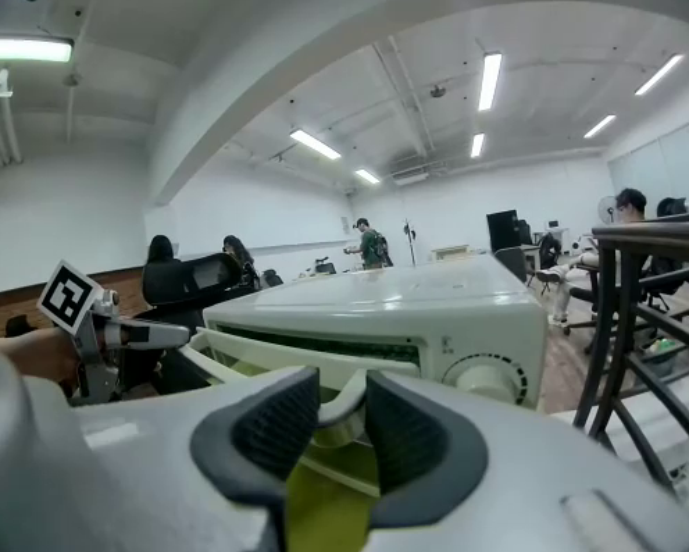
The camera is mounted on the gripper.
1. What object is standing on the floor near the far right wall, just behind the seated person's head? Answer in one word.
Fan
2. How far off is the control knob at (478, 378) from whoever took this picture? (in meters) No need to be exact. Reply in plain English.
The control knob at (478, 378) has a depth from the camera of 0.1 m.
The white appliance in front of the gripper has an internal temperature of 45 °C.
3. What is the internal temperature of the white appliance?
45 °C
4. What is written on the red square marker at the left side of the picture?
The marker is black and white, not red, and has a blocky pattern rather than writing.
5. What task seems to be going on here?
A gripper is holding the handle of a small white appliance's door, seemingly to open or close it.
